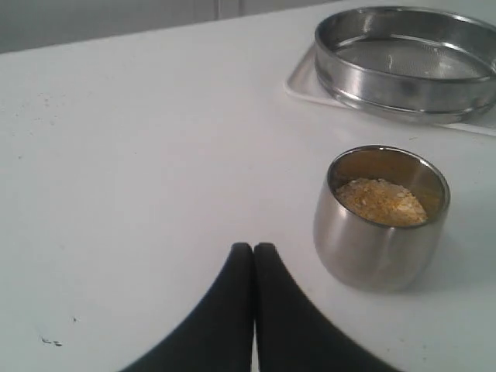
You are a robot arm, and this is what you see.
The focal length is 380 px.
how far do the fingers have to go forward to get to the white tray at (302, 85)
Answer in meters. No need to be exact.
Approximately 0.35 meters

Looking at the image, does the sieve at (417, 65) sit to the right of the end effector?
Yes

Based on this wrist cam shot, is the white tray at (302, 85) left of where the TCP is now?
No

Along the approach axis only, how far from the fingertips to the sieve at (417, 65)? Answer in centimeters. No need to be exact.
Approximately 38 centimeters

